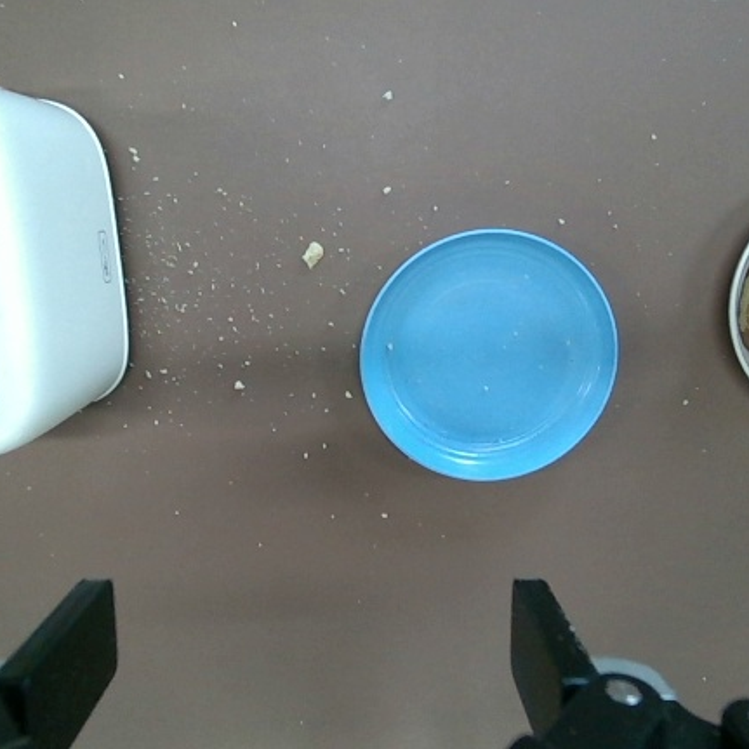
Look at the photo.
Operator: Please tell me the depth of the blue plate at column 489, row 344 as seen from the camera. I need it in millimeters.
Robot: I'd say 531 millimeters.
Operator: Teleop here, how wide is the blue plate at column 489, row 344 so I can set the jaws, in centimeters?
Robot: My estimate is 19.6 centimeters.
